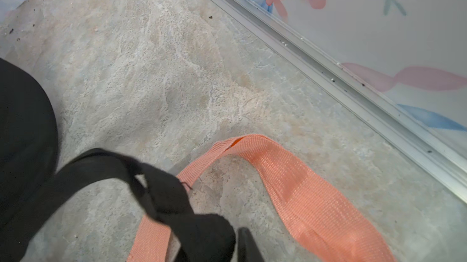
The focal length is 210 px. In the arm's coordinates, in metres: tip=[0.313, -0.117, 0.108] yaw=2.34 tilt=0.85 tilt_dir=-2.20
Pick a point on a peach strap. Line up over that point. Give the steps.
Peach strap: at (308, 192)
Spot straight below the gripper: (223, 239)
Gap right in the picture ≈ 0.055 m
Gap up in the picture ≈ 0.024 m
Picture right, in the arm's axes = (cos(yaw), sin(yaw)) = (cos(2.34), sin(2.34)) = (-0.696, 0.718)
Picture up, in the arm's axes = (-sin(yaw), cos(yaw)) = (-0.718, -0.696)
Move = gap right × picture right + gap up × picture up = 0.055 × (-0.696, 0.718) + 0.024 × (-0.718, -0.696) = (-0.056, 0.023) m
Goal = tip + move = (0.313, -0.117) + (-0.056, 0.023) = (0.257, -0.094) m
Distance to move = √((-0.056)² + 0.023²) = 0.061 m
Already lined up (within 0.02 m)? 0.061 ≥ 0.02, so no
